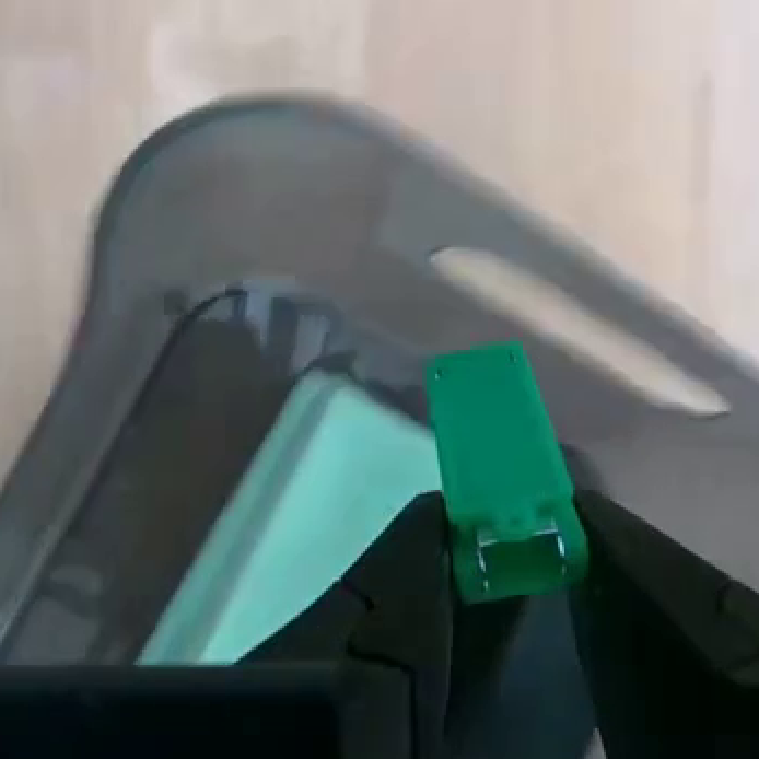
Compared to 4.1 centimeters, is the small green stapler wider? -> no
